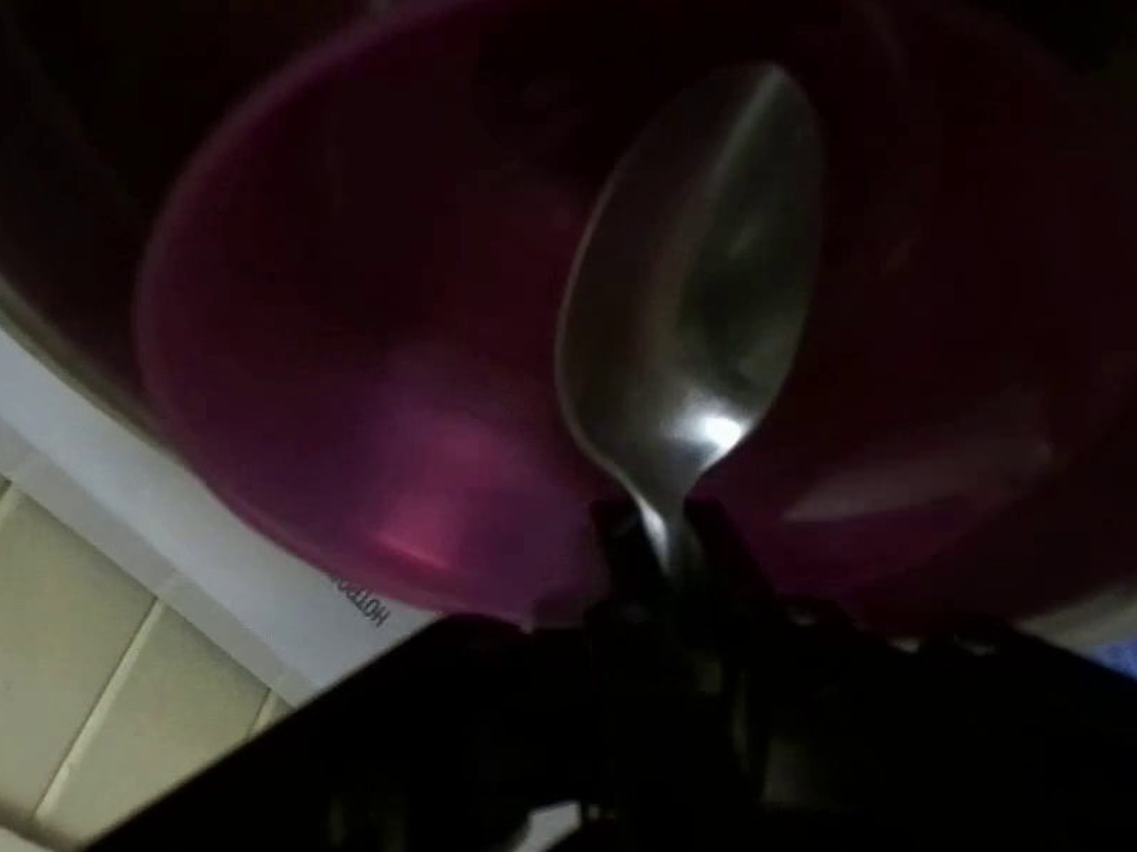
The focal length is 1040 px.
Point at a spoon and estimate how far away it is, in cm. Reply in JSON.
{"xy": [697, 269], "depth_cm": 14.8}
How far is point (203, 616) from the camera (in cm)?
34.6
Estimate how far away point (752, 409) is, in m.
0.154
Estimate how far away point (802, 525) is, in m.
0.162
